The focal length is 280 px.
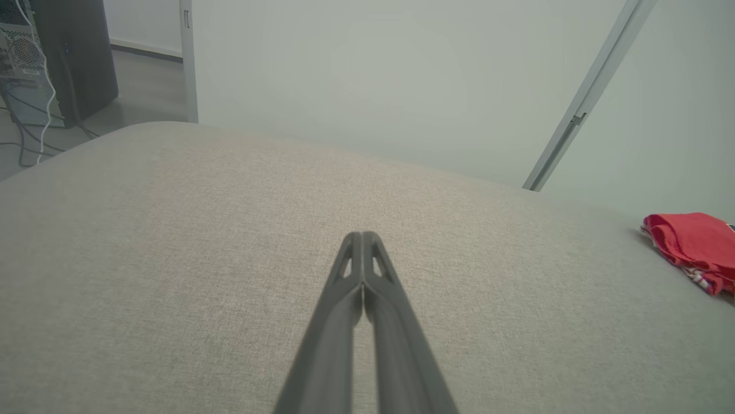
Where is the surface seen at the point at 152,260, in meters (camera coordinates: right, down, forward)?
(-0.160, 0.030, 0.206)

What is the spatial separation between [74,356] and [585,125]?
1.038 meters

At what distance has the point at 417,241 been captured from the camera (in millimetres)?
289

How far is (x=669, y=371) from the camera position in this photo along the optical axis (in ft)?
0.769

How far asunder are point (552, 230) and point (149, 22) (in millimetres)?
3058

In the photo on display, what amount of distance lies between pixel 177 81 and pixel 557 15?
7.282 ft

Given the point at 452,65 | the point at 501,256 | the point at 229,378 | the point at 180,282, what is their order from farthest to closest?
the point at 452,65 → the point at 501,256 → the point at 180,282 → the point at 229,378

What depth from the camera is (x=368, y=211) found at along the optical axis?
12.40 inches

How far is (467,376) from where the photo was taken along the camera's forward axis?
0.636 feet

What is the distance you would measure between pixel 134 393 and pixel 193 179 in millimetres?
216

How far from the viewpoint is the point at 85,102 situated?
3.604 feet

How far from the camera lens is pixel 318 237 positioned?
0.863 feet

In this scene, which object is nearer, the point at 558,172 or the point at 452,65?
the point at 452,65

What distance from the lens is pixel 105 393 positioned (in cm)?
14.0

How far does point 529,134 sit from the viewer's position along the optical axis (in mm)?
768

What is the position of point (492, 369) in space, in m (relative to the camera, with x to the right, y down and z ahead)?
(0.091, 0.108, 0.201)

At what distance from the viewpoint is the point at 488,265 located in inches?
11.26

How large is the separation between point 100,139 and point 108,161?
0.088 metres

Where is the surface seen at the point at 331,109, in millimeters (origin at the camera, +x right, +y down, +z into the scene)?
(-91, -286, 724)

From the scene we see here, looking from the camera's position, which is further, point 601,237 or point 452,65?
point 452,65

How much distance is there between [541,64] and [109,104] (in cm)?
180.2

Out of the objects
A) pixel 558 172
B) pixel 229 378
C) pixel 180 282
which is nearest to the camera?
pixel 229 378

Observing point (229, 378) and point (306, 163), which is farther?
point (306, 163)
